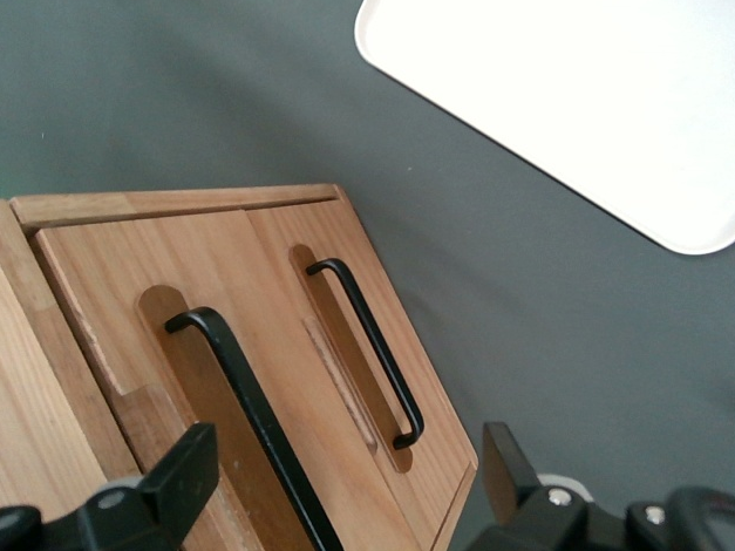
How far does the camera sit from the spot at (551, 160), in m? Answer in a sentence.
The estimated depth of the spot at (551, 160) from the camera is 0.394 m.
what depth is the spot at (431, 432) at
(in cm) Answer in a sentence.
The camera is separated from the spot at (431, 432) by 43.7 cm.
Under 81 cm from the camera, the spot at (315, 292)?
Yes
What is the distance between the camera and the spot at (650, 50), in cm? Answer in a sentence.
In this image, the depth of the spot at (650, 50) is roughly 35.0 cm.
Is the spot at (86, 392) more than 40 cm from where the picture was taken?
No
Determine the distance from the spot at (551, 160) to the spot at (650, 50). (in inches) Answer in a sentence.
The actual distance between the spot at (551, 160) and the spot at (650, 50) is close to 4.2 in.
